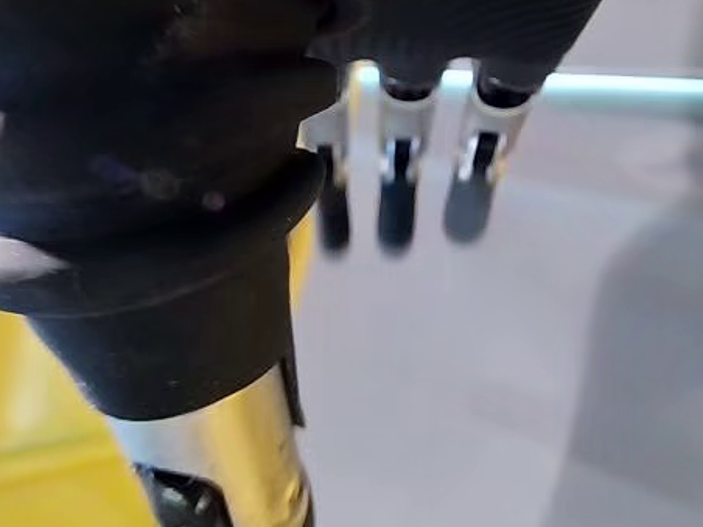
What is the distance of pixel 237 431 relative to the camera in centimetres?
8.4

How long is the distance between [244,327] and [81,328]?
0.02 m

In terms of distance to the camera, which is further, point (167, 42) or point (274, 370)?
point (274, 370)

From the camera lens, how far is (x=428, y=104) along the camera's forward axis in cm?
14.1

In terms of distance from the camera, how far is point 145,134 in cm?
4.9

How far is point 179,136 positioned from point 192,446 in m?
0.06

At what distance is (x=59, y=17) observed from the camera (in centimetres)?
4.2

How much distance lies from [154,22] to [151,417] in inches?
2.37

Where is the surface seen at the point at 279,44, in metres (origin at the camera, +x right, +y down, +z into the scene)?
(-0.009, -0.027, 0.057)

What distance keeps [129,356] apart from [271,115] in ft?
0.14

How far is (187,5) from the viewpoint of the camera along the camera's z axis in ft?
0.15

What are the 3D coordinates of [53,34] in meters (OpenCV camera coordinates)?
(-0.028, -0.022, 0.043)

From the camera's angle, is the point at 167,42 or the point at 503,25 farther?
the point at 503,25

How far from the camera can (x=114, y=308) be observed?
0.200ft

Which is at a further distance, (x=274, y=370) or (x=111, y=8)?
(x=274, y=370)

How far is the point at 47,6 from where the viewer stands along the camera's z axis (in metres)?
0.04

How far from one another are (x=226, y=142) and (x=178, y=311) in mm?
26

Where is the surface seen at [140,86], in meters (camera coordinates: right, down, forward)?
(-0.022, -0.019, 0.049)

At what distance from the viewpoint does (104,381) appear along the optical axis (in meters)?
0.07

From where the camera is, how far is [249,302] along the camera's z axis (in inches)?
2.87

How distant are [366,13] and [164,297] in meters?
0.05
